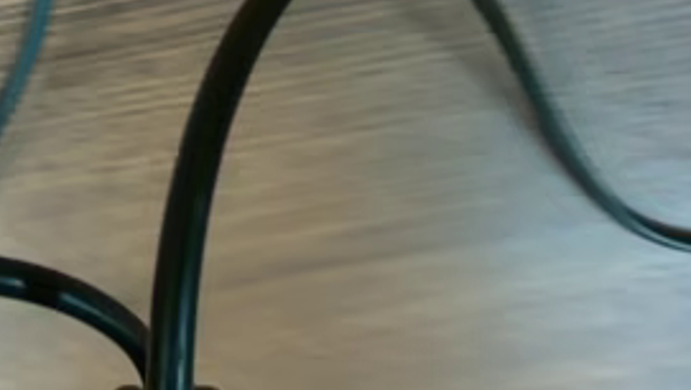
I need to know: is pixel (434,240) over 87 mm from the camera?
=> yep
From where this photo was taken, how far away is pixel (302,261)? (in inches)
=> 6.9 in
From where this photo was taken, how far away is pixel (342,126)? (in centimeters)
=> 16.4 cm
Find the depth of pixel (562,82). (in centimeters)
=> 17.1 cm
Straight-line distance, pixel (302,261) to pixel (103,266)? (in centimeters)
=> 4.1 cm
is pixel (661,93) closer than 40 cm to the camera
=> yep
